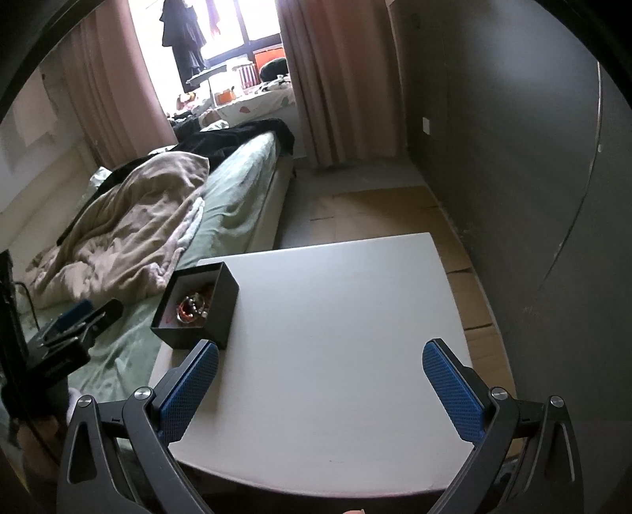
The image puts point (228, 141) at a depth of 101 cm.
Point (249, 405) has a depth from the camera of 25 cm.
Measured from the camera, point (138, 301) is 41 cm away.
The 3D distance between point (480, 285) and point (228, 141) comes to 128 cm.
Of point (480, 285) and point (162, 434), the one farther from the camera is point (480, 285).
